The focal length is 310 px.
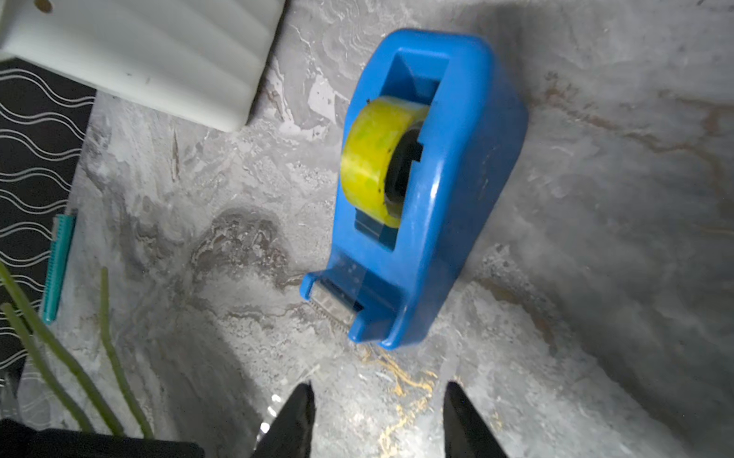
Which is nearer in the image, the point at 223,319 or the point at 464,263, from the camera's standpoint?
the point at 464,263

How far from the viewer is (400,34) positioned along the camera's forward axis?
0.374 feet

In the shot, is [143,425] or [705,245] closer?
[705,245]

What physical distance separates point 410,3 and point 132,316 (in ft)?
1.150

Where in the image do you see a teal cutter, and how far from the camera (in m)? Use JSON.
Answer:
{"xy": [58, 269], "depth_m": 0.441}

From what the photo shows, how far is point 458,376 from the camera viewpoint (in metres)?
0.136

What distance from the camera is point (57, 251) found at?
1.442 ft

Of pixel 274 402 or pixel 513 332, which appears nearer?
pixel 513 332

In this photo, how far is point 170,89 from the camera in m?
0.192

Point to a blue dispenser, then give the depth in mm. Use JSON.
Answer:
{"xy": [459, 182], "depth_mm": 106}

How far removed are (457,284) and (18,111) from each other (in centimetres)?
66.9

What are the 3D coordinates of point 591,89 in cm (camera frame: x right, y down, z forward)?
(8.9, -5.1, 11.9)

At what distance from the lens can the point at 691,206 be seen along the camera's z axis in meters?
0.100

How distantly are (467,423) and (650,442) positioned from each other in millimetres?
76

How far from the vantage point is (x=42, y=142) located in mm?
501

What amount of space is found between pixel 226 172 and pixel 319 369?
0.163 m

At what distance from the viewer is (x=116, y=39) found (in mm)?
164

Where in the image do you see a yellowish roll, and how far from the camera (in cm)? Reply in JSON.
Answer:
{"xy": [375, 158], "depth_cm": 10.1}

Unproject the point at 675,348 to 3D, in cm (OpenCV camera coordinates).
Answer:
(10.0, 3.6, 9.8)

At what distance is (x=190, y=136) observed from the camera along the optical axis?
0.970 ft
